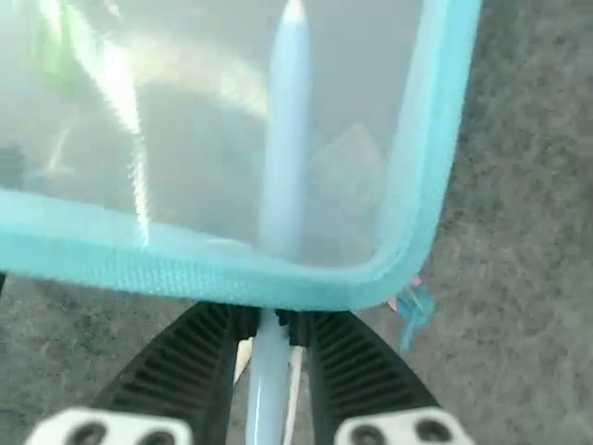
### Is the point at (106, 324) nearer the camera than the point at (226, 36), or is it the reverse? Answer in a sentence.
Between the point at (106, 324) and the point at (226, 36), the one closer to the camera is the point at (226, 36).

### Determine whether the point at (401, 382) is positioned at a distance of less than 5 inches from the camera. True or false?
True

### What distance separates the point at (43, 332) from the camera? Measure in inches. Answer in a sentence.
As far as I can tell, the point at (43, 332) is 8.4 inches from the camera.

### Compute the norm of the vector from the point at (401, 382) to the point at (460, 263). Measure in inches. Answer in a sentence.
The Euclidean distance from the point at (401, 382) to the point at (460, 263) measures 5.2 inches.

### the depth at the point at (510, 130)? Measure in inches. Answer in a sentence.
The camera sees the point at (510, 130) at a depth of 7.4 inches.

